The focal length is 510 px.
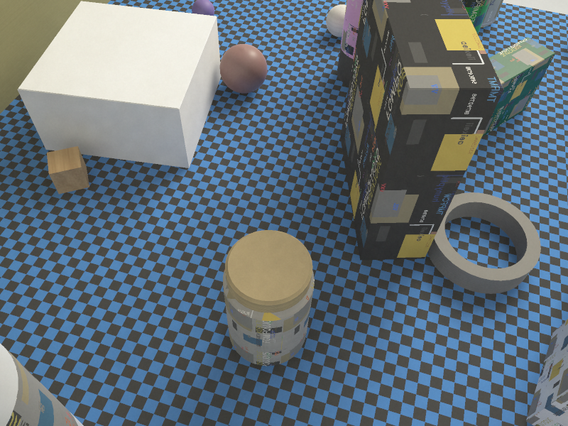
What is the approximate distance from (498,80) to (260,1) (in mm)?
510

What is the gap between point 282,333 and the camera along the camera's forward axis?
1.203ft

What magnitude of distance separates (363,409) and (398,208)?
0.162m

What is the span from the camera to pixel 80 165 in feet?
1.652

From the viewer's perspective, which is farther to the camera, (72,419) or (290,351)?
(290,351)

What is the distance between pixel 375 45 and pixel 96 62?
28.7 cm

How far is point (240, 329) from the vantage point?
0.373 meters

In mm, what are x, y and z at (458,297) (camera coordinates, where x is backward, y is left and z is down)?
(-463, -158, 77)

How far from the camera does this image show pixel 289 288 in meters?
0.339

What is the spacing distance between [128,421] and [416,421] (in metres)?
0.221

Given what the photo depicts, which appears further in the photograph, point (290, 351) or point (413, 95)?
point (290, 351)

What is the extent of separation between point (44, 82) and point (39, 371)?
0.272 meters

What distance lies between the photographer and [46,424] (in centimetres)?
28.5

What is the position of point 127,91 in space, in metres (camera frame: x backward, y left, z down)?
(-0.493, 0.152, -0.118)

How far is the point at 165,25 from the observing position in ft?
1.843

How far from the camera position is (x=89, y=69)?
0.512m

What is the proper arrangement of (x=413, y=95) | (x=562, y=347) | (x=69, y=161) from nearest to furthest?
1. (x=413, y=95)
2. (x=562, y=347)
3. (x=69, y=161)

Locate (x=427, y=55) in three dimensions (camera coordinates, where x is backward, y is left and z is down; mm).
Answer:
(-344, -97, -106)

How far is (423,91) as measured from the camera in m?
0.324

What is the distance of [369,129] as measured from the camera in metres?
0.434

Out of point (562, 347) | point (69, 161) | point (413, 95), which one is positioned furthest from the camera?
point (69, 161)

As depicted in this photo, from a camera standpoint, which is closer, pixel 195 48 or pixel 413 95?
pixel 413 95

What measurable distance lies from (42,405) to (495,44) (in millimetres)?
690
